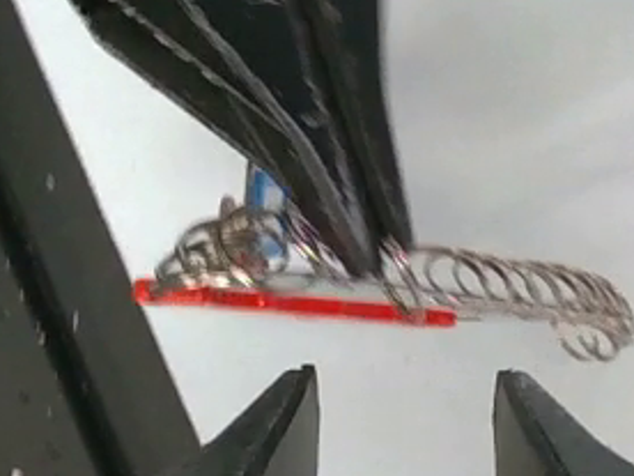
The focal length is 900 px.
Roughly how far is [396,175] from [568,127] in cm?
23.2

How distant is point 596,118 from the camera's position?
0.385 meters

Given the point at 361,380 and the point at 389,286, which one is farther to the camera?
the point at 361,380

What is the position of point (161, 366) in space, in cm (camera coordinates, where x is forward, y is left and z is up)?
(38.3, 6.4, -5.4)

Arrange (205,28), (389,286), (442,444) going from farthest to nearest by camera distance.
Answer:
(442,444), (389,286), (205,28)

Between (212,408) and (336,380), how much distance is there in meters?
0.053

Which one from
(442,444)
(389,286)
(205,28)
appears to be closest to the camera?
(205,28)

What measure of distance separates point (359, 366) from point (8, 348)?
0.144m

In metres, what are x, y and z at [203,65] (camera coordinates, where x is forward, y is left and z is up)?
(0.174, 0.021, 0.032)

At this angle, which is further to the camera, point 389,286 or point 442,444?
point 442,444

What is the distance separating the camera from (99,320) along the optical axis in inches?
15.15

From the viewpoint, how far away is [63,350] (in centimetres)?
38.4

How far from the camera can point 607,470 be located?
0.309 feet

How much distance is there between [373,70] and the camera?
16.1cm

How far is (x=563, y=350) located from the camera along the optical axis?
1.232ft

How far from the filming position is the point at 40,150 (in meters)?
0.392

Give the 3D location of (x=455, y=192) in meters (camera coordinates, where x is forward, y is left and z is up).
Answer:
(0.383, -0.060, 0.019)

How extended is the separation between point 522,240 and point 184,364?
0.152m

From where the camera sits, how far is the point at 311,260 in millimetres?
190

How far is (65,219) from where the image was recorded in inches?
15.32

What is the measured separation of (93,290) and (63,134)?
67mm

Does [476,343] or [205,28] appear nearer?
[205,28]

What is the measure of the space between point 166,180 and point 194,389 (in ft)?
0.290
